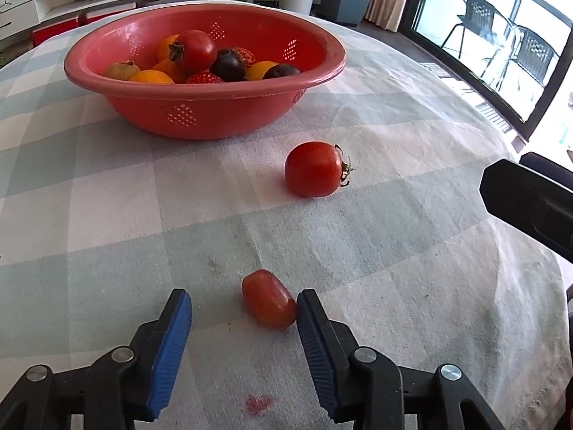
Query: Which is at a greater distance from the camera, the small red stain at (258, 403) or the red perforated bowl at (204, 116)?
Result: Farther: the red perforated bowl
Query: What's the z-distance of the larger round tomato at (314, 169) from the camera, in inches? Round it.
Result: About 6 in.
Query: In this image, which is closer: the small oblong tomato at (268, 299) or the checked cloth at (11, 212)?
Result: I'd say the small oblong tomato.
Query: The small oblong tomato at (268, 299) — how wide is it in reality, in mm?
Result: 19 mm, roughly.
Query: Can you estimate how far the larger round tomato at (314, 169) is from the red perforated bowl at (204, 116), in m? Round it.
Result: Looks like 0.07 m.
